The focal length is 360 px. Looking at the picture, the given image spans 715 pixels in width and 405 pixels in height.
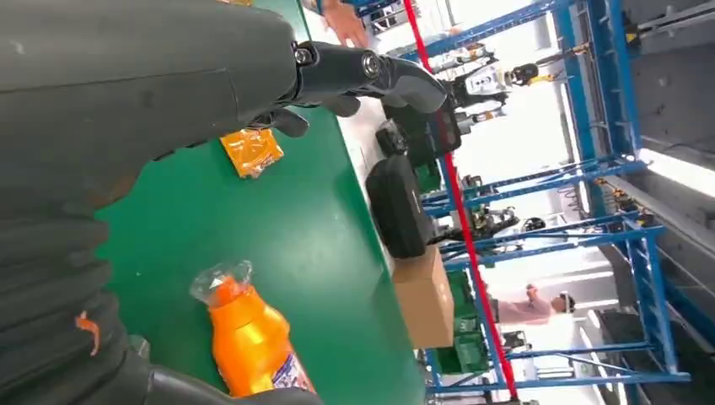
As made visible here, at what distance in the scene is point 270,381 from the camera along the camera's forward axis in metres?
0.353

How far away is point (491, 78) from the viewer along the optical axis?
2.932 meters

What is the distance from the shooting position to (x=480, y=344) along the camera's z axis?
277.4cm

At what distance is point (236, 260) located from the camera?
429 mm

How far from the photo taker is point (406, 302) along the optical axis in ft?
3.160

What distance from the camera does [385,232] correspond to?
988 mm

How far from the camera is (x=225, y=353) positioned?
1.120 ft

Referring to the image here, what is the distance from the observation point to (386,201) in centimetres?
95.8

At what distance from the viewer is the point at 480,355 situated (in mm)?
2764
